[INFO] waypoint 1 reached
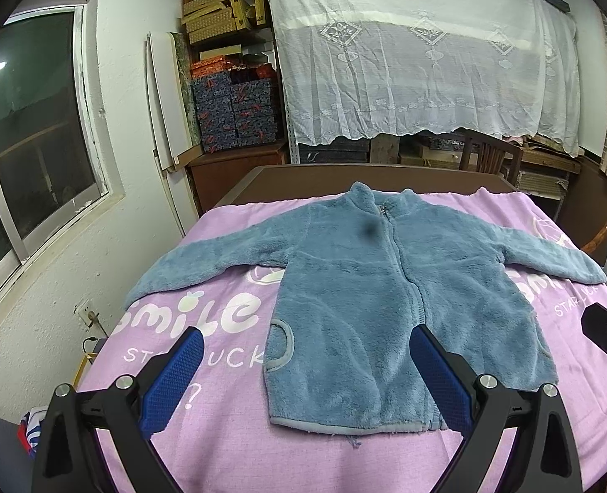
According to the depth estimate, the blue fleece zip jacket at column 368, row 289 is 30.3 cm from the camera.
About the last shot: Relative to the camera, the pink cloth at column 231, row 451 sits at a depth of 16.1 cm.
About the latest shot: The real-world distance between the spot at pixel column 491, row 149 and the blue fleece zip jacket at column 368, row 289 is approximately 107.0 cm.
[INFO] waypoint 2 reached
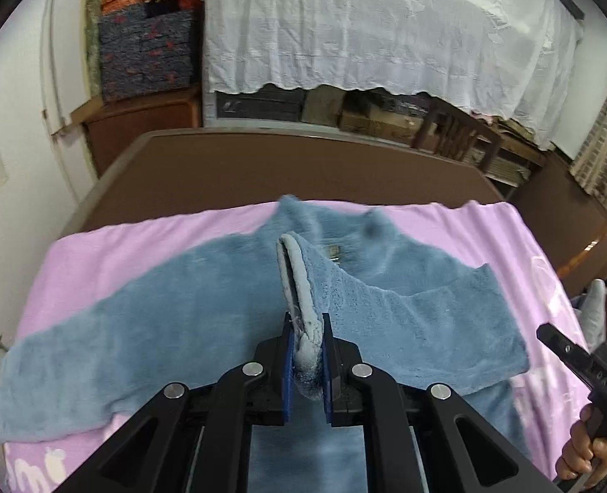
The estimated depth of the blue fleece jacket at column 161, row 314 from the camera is 17.9 cm.
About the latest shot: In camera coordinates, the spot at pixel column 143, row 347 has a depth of 15.6 cm.
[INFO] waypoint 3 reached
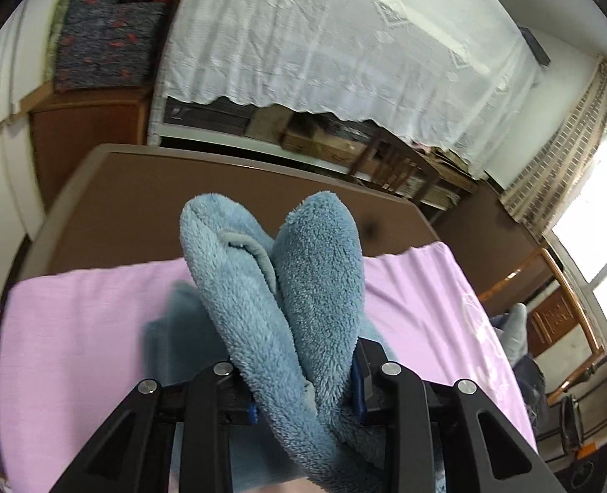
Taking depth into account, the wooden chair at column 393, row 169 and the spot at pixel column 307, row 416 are 107.5 cm apart.
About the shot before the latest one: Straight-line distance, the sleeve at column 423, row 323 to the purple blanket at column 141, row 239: 29.9 cm.
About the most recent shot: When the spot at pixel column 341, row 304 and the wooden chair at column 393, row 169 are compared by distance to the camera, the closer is the spot at pixel column 341, row 304.
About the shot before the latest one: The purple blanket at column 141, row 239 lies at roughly 24.6 cm from the camera.
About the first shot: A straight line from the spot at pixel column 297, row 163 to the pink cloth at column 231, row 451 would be 139.6 cm long.
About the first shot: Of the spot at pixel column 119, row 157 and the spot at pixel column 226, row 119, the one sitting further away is the spot at pixel column 226, row 119.
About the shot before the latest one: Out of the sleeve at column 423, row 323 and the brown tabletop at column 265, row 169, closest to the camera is the sleeve.
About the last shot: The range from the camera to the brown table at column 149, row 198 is 33.6 cm.
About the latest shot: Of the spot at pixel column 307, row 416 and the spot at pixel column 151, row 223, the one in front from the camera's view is the spot at pixel column 307, row 416.
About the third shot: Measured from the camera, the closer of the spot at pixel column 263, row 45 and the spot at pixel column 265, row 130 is the spot at pixel column 263, row 45.
